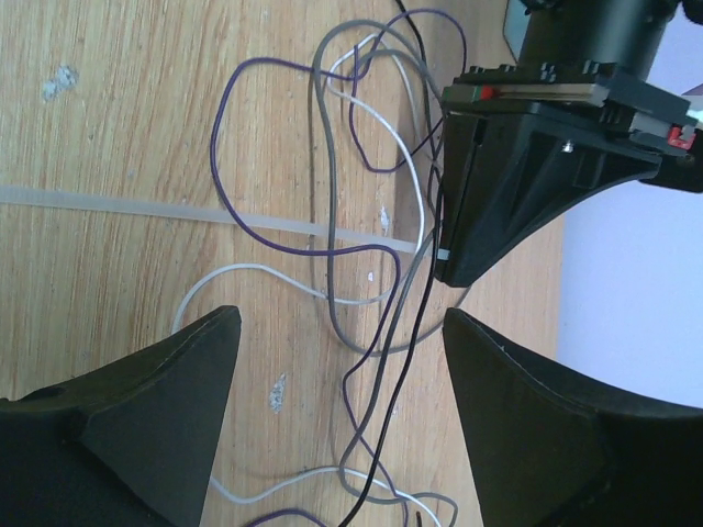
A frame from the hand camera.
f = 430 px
Query: Are the camera and point (667, 139) separated by more than 3.9 inches?
Result: Yes
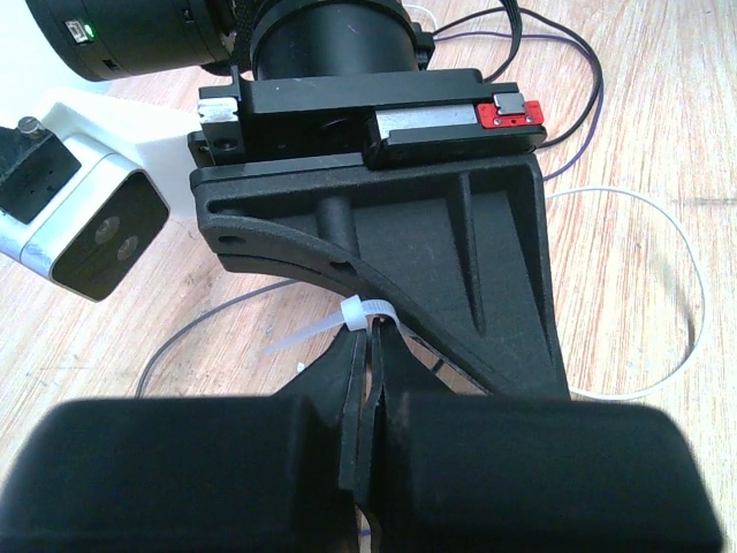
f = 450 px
Query: Are the camera and point (136, 254) separated by more than 12 inches?
Result: No
